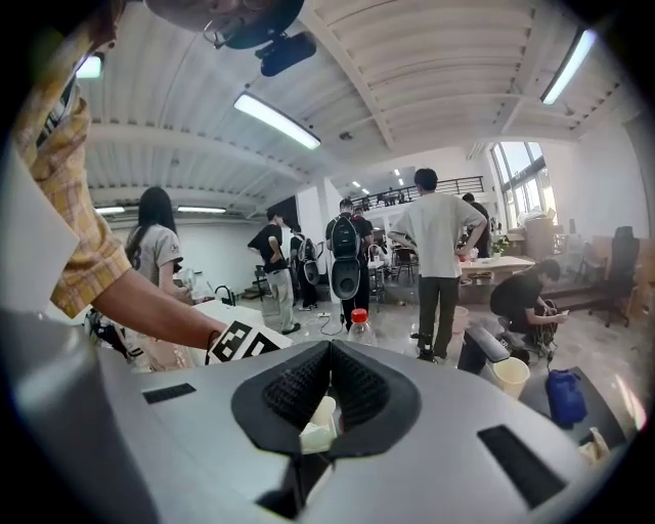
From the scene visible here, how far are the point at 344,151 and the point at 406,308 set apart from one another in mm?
3304

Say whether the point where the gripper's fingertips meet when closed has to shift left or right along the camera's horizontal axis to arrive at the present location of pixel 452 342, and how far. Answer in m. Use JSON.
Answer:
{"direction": "right", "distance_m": 1.516}

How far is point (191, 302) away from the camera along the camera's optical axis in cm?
321.8

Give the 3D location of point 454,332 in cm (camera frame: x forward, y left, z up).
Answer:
(161.8, -165.1, -93.2)

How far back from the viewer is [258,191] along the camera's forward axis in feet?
12.541

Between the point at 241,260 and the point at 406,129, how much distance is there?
19.021 ft

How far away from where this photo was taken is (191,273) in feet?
12.323

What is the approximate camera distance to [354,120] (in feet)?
6.175

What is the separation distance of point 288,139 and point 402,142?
2071 mm

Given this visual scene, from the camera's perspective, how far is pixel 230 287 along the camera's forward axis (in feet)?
15.495

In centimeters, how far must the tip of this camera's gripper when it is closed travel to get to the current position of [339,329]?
254.1

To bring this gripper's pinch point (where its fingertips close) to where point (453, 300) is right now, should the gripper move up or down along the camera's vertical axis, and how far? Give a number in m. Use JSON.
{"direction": "down", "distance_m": 0.305}

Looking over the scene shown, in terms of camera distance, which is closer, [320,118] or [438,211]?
[438,211]

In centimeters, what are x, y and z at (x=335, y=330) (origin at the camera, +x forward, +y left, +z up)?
(239.0, -8.3, -110.9)

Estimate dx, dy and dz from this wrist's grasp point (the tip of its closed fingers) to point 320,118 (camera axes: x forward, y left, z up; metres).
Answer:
(1.688, 0.129, 2.167)

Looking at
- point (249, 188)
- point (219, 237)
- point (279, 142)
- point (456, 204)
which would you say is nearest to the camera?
point (456, 204)

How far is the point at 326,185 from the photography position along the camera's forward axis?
3338 millimetres

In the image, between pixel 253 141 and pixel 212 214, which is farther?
pixel 212 214

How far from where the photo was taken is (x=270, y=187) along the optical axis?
147.18 inches

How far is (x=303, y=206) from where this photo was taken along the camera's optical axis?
3.979m

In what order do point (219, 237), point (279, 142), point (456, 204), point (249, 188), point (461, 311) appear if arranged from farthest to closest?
point (219, 237), point (249, 188), point (279, 142), point (461, 311), point (456, 204)

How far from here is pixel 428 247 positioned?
1264 mm

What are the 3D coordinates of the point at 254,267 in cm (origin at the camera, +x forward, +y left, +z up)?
(538.9, 279.8, -21.8)

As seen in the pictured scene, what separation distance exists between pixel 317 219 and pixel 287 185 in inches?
47.72

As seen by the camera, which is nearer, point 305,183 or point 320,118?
point 320,118

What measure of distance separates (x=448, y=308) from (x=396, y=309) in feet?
5.310

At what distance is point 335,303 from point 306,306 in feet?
2.216
